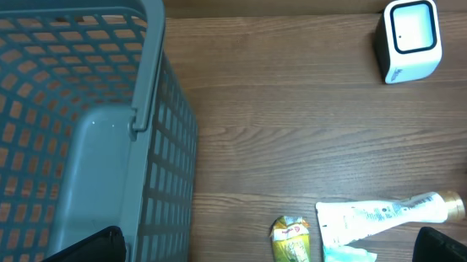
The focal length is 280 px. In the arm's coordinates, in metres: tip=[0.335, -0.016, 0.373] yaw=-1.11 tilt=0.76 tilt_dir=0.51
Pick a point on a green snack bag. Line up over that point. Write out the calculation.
Green snack bag: pixel (290, 241)
Where the gripper would land: (274, 233)
Gap right in the picture ≈ 0.024 m
Gap up in the picture ≈ -0.012 m
Picture right, in the arm's axes = (cos(yaw), sin(yaw)) = (cos(-1.11), sin(-1.11)) = (0.445, -0.896)
Picture up, in the arm's axes = (-sin(yaw), cos(yaw)) = (0.896, 0.445)
Move = gap right × picture right + gap up × picture up = 0.024 × (0.445, -0.896) + (-0.012) × (0.896, 0.445) = (0.000, -0.027) m
New position = tip + move = (0.335, -0.016) + (0.000, -0.027) = (0.335, -0.043) m
Distance to move = √(0.000² + (-0.027)²) = 0.027 m
Already lined up (within 0.02 m)? 0.027 ≥ 0.02, so no
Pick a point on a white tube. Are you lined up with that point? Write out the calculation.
White tube: pixel (352, 220)
Where the gripper would land: (274, 233)
Gap right in the picture ≈ 0.125 m
Gap up in the picture ≈ 0.020 m
Picture right, in the arm's axes = (cos(yaw), sin(yaw)) = (cos(-1.11), sin(-1.11)) = (0.445, -0.896)
Picture up, in the arm's axes = (-sin(yaw), cos(yaw)) = (0.896, 0.445)
Move = gap right × picture right + gap up × picture up = 0.125 × (0.445, -0.896) + 0.020 × (0.896, 0.445) = (0.074, -0.103) m
New position = tip + move = (0.335, -0.016) + (0.074, -0.103) = (0.409, -0.119) m
Distance to move = √(0.074² + (-0.103)²) = 0.127 m
Lined up (within 0.02 m)? 0.127 ≥ 0.02, so no
